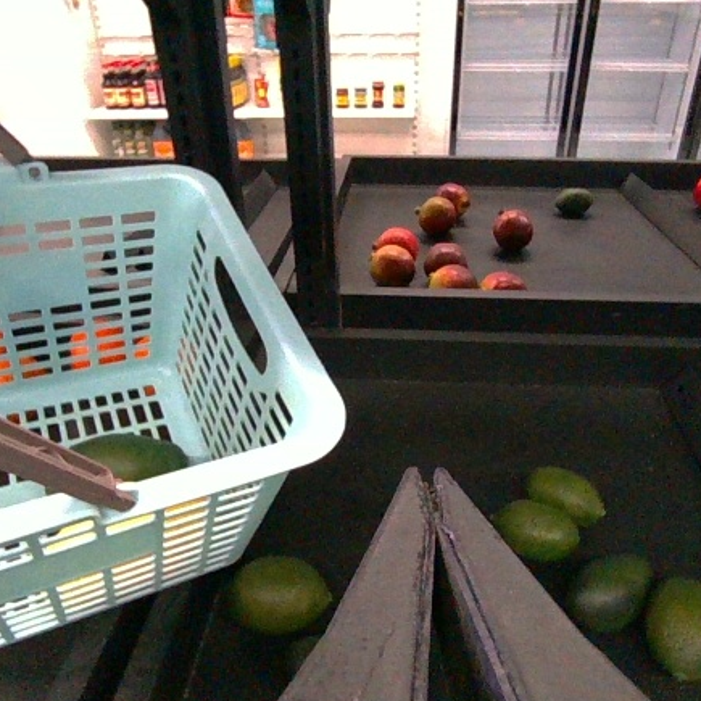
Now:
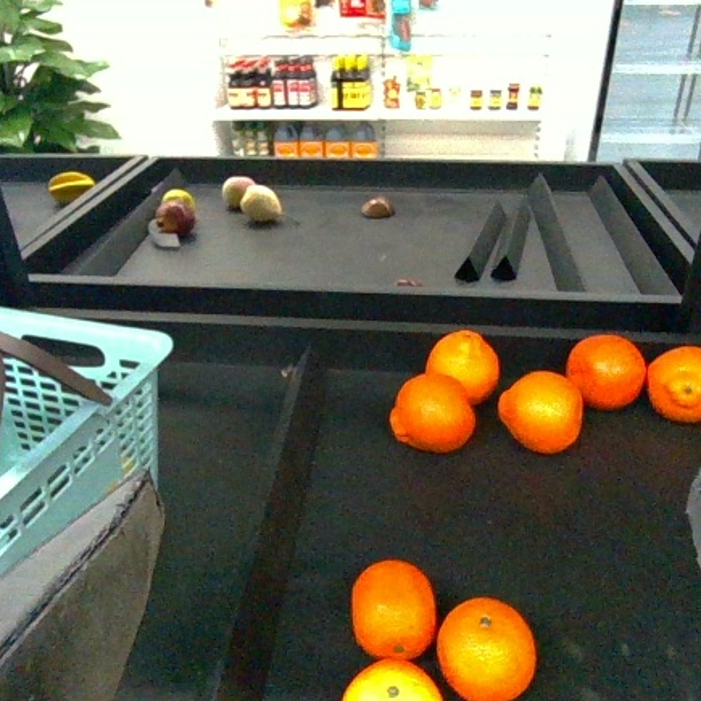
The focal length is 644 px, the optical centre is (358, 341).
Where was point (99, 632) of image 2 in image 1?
on the gripper
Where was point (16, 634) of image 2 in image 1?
on the gripper
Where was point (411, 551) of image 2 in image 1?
hidden
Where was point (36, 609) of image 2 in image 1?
on the gripper
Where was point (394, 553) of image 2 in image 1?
hidden
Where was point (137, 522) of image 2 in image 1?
on the gripper
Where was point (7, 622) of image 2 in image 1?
on the gripper
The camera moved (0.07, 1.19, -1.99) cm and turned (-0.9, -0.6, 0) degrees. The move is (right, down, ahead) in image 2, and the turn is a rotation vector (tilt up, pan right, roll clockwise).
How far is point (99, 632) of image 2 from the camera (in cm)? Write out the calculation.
Same point in image 1: it moves with the camera, so can't triangulate
Depth by eye ≈ 8.1 cm
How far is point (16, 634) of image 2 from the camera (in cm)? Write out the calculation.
Same point in image 1: it moves with the camera, so can't triangulate
Depth by eye ≈ 6.7 cm
